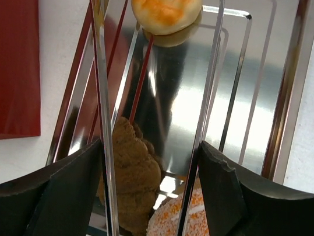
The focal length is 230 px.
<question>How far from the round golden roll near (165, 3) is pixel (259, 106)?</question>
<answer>About 14.6 cm apart.</answer>
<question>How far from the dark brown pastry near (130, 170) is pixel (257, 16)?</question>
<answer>About 21.8 cm apart.</answer>
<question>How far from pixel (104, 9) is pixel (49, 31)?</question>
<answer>About 8.0 cm apart.</answer>
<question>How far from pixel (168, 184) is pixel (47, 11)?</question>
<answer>About 27.5 cm apart.</answer>
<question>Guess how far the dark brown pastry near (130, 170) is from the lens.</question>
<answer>Looks like 21.7 cm.</answer>
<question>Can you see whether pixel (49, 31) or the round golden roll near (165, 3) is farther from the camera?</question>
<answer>Pixel (49, 31) is deeper.</answer>
